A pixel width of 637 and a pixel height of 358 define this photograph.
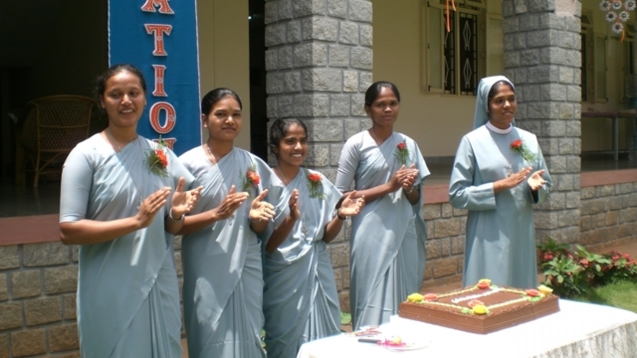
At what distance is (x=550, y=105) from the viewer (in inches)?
328

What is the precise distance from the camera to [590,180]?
31.3 ft

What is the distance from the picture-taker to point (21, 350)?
484 cm

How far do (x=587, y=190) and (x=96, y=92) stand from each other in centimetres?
785

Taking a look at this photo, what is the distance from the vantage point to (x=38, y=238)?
192 inches

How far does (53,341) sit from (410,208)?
265 centimetres

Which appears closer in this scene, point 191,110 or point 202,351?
point 202,351

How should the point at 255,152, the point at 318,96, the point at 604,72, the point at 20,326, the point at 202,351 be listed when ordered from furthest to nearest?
the point at 604,72
the point at 255,152
the point at 318,96
the point at 20,326
the point at 202,351

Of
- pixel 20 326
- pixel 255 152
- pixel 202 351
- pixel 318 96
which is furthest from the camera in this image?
pixel 255 152

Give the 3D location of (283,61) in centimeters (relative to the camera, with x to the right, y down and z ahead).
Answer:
(-31, -104, 630)

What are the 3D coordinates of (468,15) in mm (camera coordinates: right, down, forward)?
(2451, -2668, 11633)

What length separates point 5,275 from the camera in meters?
4.73

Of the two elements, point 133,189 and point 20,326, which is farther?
point 20,326

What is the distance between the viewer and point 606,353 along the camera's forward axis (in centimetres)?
314

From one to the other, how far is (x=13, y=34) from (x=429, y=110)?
23.7 feet

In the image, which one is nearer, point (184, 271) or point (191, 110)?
point (184, 271)

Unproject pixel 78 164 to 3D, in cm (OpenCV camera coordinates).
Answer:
(-101, -6, 300)

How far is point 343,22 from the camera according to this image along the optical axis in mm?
6258

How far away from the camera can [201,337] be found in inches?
142

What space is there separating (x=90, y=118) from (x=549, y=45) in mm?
5445

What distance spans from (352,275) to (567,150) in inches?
193

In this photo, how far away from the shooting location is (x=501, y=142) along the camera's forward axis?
15.0ft

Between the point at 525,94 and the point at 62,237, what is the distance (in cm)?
669
